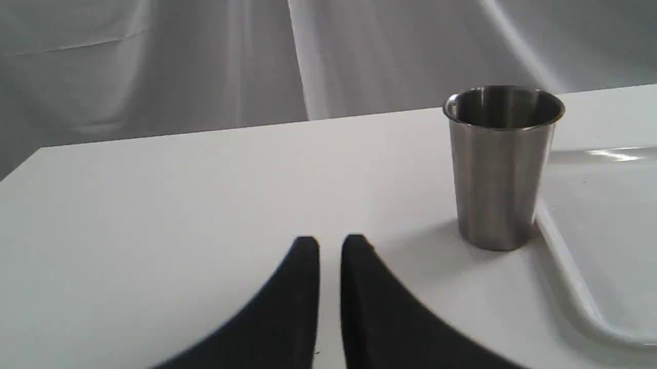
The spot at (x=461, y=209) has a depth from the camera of 41 cm.
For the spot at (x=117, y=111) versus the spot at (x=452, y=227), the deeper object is the spot at (x=117, y=111).
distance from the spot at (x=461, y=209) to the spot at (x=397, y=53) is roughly 64 cm
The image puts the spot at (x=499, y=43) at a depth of 97 cm.
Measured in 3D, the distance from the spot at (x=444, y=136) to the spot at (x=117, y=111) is 76 cm.
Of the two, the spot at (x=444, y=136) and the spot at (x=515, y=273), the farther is the spot at (x=444, y=136).
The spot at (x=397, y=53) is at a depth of 98 cm.
